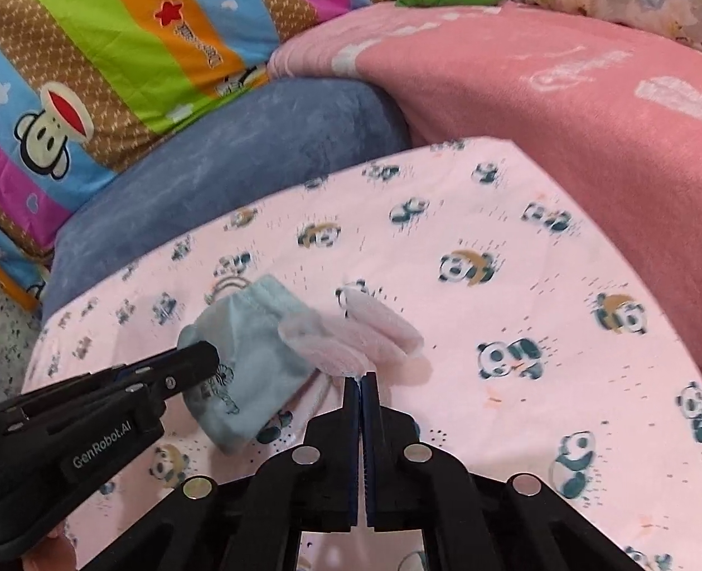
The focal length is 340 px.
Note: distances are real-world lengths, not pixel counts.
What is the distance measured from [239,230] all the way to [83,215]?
0.566 metres

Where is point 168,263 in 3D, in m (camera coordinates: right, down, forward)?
(-0.182, -0.024, 0.311)

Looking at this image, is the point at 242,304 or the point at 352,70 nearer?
the point at 242,304

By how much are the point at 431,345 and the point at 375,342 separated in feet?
0.107

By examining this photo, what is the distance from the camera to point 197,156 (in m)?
0.536

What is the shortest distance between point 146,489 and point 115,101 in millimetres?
756

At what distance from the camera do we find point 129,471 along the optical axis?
17.3 centimetres

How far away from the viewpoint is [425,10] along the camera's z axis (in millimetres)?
661

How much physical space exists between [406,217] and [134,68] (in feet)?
2.321

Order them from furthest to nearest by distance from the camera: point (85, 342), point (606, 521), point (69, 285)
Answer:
1. point (69, 285)
2. point (85, 342)
3. point (606, 521)

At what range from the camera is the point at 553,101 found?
0.254 metres

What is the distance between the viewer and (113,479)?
0.171m

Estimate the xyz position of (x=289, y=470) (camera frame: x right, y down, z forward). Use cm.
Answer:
(-1.5, 4.2, 7.1)

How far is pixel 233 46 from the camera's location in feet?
2.099

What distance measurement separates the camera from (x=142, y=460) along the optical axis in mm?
177

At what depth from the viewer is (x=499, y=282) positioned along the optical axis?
0.190m

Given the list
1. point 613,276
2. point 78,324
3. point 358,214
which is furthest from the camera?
point 78,324

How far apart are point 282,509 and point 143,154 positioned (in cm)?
84.8

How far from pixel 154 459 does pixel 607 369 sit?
0.885ft

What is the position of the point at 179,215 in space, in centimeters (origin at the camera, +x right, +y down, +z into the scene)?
(-24.1, -10.0, 43.9)

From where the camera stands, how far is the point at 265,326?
17.4 centimetres

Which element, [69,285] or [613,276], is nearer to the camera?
[613,276]
